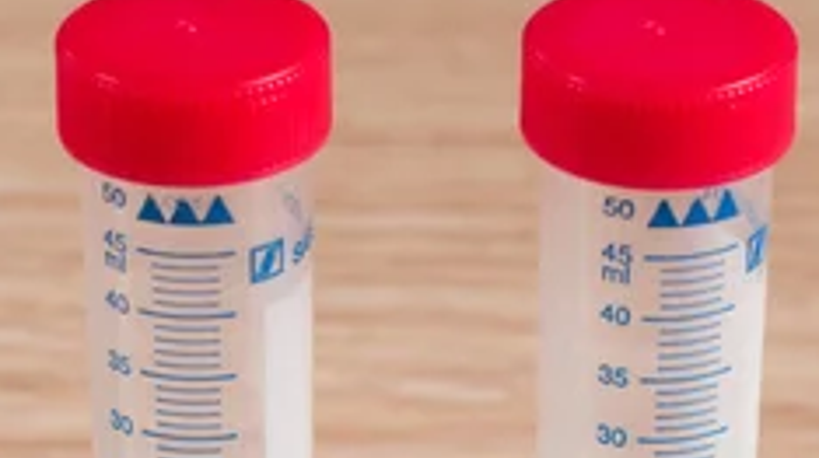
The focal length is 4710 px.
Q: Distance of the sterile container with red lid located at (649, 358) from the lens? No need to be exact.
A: About 59 cm
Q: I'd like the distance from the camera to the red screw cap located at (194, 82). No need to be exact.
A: About 57 cm
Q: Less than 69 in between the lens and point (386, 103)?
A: Yes
